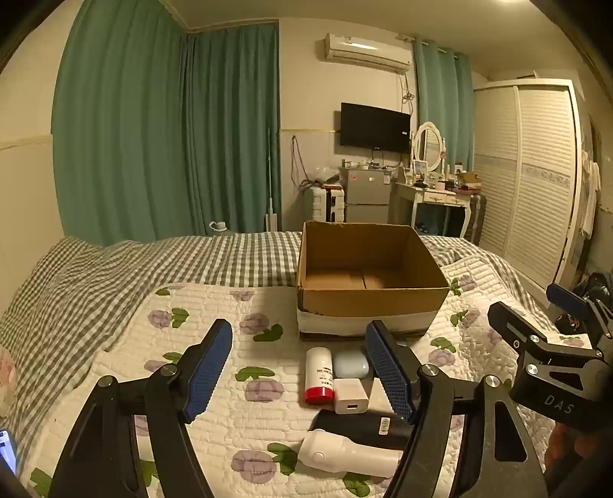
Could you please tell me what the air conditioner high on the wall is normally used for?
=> Cooling or heating the room
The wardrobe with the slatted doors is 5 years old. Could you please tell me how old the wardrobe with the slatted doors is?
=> The wardrobe is 5 years old.
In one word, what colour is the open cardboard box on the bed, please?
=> Brown
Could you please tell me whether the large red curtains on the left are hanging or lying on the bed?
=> They are hanging, but they're green.
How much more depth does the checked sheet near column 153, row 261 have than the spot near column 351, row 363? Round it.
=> Around 0.19 m
